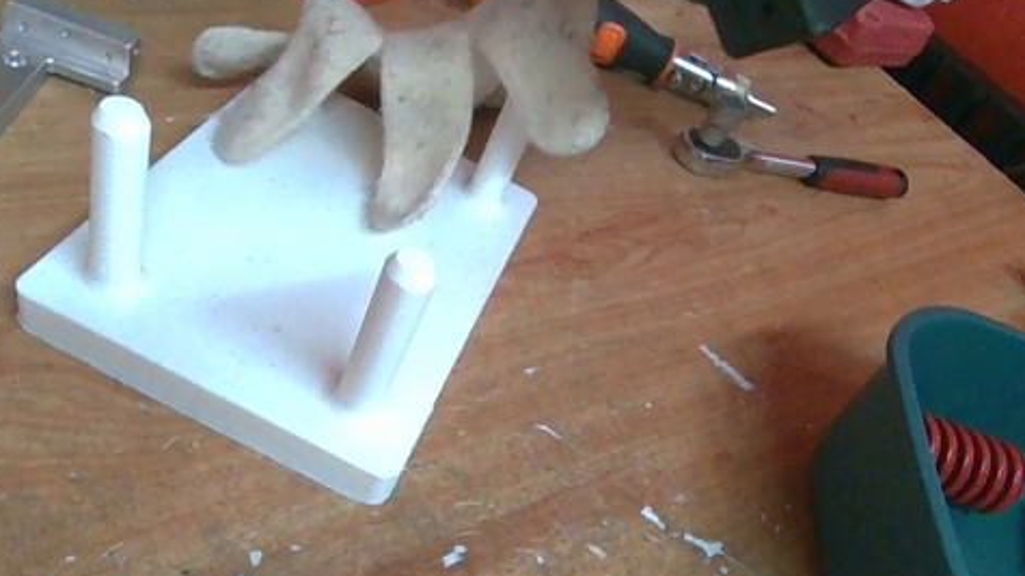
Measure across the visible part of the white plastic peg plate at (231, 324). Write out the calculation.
Physical size ~ 11.9 cm
Edges: (93, 170), (458, 353)
Size in pixels = sqrt((458 - 93)**2 + (353 - 170)**2) = 408 px
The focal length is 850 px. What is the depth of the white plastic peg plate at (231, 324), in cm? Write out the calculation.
Depth = focal length * physical size / size in pixels = 850 * 11.9 / 408 = 24.8 cm
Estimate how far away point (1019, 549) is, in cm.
32.6
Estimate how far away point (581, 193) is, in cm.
38.5
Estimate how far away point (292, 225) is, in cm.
28.4
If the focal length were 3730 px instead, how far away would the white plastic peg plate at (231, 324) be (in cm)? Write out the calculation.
Depth = focal length * physical size / size in pixels = 3730 * 11.9 / 408 = 108.8 cm
